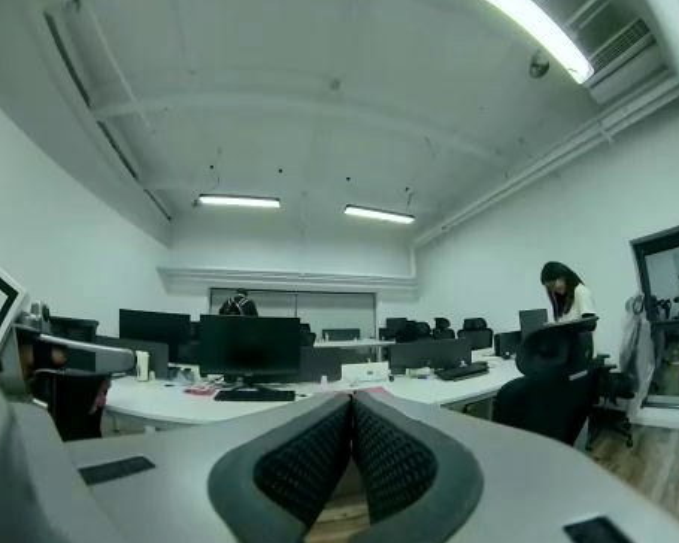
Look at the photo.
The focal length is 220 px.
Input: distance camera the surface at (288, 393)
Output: Roughly 117.3cm.
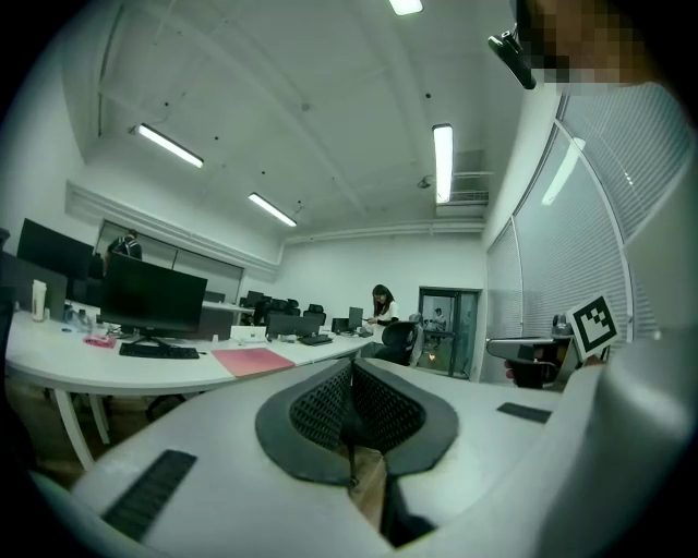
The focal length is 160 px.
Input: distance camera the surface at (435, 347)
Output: Roughly 292.2cm.
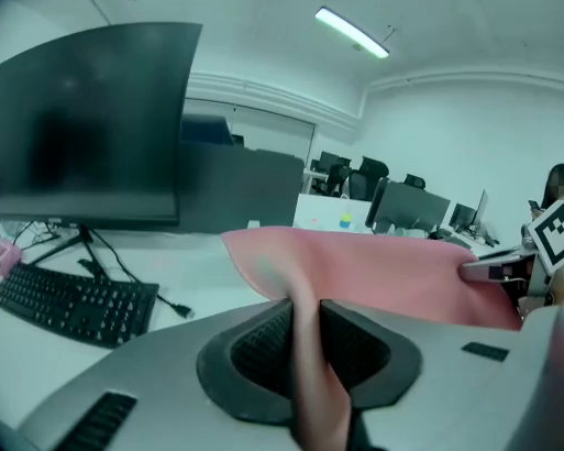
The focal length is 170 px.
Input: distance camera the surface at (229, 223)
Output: Roughly 47.1cm.
